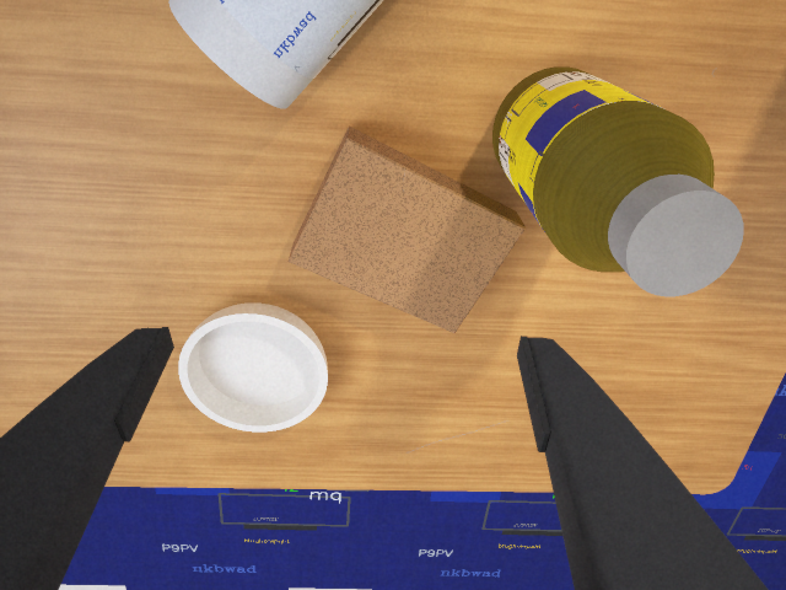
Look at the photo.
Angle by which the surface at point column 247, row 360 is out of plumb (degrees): 90
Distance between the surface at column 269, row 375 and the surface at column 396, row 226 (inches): 4.6
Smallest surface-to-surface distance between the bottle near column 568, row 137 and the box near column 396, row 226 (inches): 0.5
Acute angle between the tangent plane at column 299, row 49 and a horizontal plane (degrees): 37
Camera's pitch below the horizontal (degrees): 61
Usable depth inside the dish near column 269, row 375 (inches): 0.5
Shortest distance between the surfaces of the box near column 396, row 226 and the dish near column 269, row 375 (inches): 1.3
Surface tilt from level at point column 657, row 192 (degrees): 90
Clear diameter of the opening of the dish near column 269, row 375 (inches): 2.6
